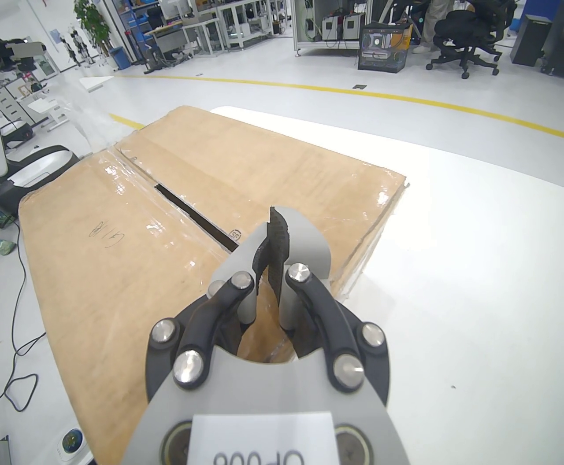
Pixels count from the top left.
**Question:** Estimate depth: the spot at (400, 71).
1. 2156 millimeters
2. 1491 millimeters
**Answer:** 1.

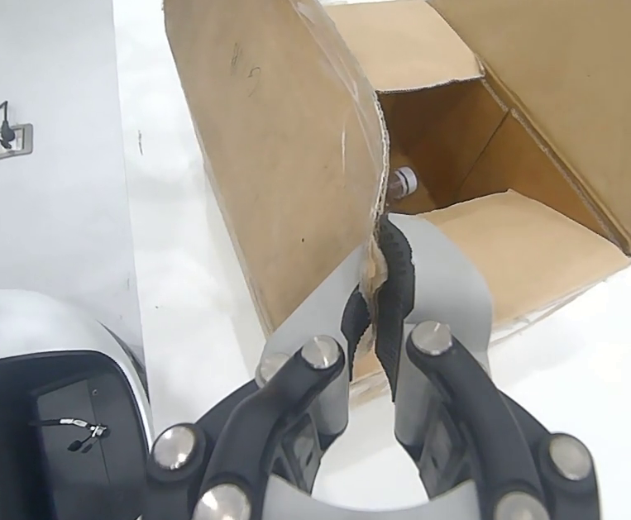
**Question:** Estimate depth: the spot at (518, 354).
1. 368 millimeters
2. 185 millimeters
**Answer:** 1.

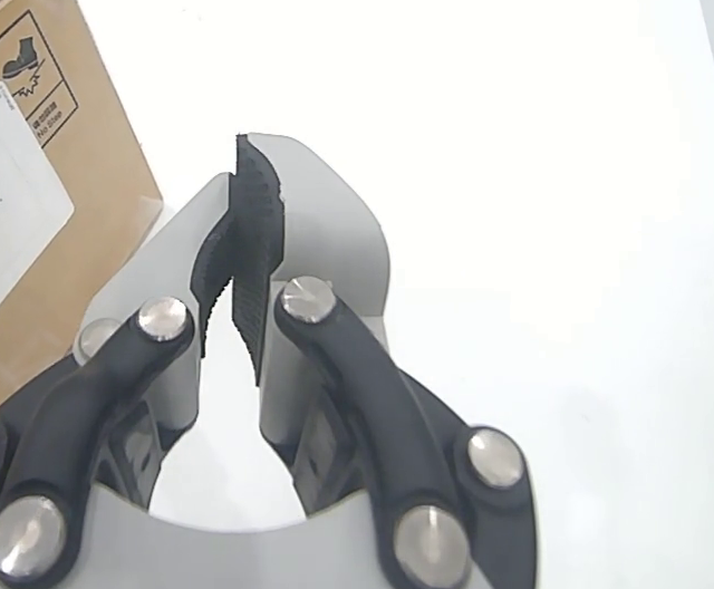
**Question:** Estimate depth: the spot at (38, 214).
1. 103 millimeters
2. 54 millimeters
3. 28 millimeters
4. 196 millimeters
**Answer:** 4.

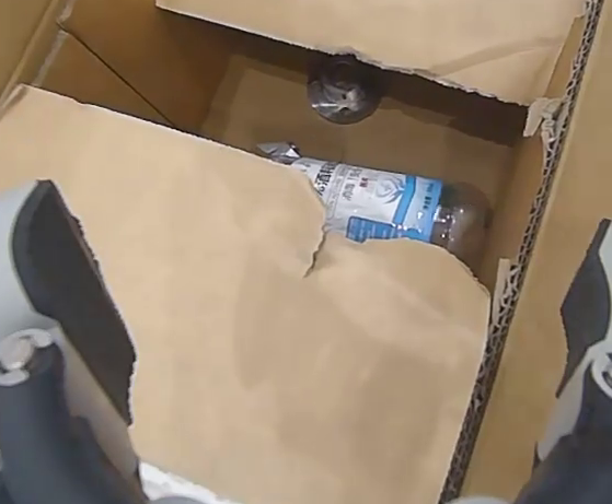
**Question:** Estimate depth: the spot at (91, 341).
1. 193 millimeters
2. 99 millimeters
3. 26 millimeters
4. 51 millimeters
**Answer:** 2.

